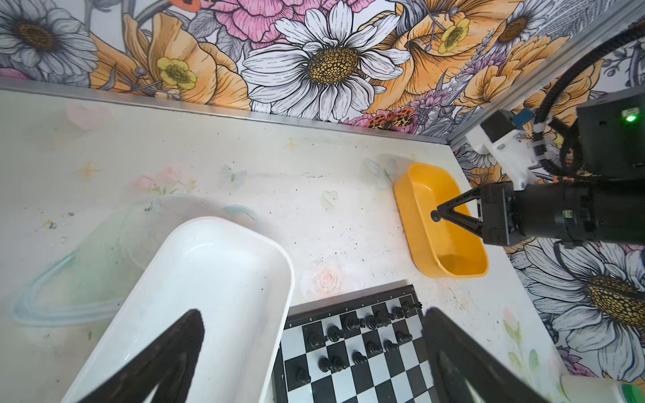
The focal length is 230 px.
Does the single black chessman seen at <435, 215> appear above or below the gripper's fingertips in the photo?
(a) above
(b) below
a
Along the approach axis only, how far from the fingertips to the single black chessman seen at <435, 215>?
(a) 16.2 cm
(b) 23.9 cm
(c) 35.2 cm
b
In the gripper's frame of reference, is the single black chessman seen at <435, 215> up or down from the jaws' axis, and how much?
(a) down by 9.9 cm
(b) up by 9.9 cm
a
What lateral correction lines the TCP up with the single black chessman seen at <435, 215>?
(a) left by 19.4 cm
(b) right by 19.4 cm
b
